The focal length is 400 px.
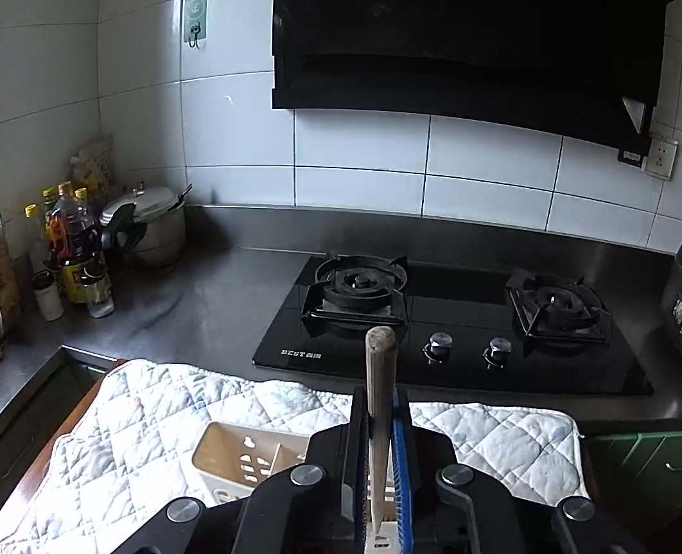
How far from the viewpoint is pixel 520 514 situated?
0.190 ft

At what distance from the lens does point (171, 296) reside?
2.817 ft

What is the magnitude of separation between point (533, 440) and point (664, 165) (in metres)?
0.83

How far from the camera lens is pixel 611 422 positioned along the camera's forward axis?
0.51m

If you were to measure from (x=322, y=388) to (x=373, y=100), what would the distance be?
0.61 m

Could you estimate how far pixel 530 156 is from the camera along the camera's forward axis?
0.85 meters

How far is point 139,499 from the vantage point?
38.6 cm

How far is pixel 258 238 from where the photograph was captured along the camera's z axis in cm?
107.0

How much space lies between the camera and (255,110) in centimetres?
93.5

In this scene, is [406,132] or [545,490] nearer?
[545,490]

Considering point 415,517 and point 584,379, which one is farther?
point 584,379

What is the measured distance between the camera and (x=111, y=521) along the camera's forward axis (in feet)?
1.15

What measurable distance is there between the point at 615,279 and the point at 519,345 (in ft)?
1.58

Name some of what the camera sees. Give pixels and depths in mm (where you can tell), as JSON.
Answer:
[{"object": "hob", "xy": [452, 327]}, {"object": "utensil holder", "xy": [239, 467], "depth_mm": 357}, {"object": "cloth", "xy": [119, 455], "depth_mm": 443}]

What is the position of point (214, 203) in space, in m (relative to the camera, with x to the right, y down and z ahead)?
(-0.359, -0.209, 1.071)

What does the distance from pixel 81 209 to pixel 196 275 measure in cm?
34.1

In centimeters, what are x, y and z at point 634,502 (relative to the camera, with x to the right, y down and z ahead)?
(64.9, 50.1, 59.3)
